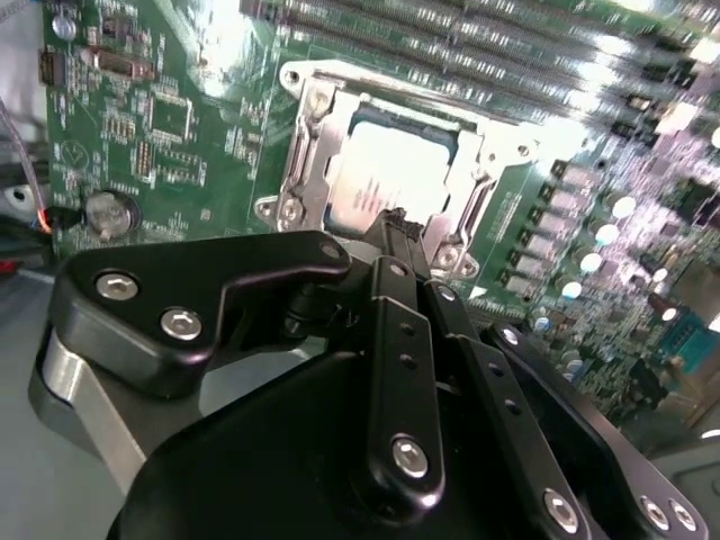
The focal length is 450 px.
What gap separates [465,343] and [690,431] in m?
0.166

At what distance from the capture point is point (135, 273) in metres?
0.076

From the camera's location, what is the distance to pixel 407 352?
0.085 m

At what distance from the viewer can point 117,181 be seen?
19.4 centimetres

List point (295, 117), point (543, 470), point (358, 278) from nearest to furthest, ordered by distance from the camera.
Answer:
point (543, 470) → point (358, 278) → point (295, 117)

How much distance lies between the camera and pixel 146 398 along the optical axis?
0.226 feet

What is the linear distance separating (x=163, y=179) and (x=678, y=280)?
0.754ft

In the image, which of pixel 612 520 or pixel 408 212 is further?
pixel 408 212

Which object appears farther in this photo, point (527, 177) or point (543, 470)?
point (527, 177)

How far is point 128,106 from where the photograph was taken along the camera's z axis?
0.178m

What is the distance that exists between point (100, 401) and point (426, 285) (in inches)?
3.37

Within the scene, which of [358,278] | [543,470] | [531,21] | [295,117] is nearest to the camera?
[543,470]

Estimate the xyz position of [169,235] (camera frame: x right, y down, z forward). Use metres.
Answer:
(-0.087, -0.015, 0.204)

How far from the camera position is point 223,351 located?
9.4cm

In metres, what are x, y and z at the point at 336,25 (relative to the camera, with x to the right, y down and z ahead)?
(-0.008, -0.086, 0.157)

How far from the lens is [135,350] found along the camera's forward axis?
66mm

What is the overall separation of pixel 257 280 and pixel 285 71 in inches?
4.23

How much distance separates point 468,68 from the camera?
0.160 meters

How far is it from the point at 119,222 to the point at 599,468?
19.7 centimetres

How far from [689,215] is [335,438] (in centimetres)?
17.8

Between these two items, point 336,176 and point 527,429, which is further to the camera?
point 336,176

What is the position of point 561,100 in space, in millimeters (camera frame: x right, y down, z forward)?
(75, -62, 163)

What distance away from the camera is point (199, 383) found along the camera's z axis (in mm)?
74
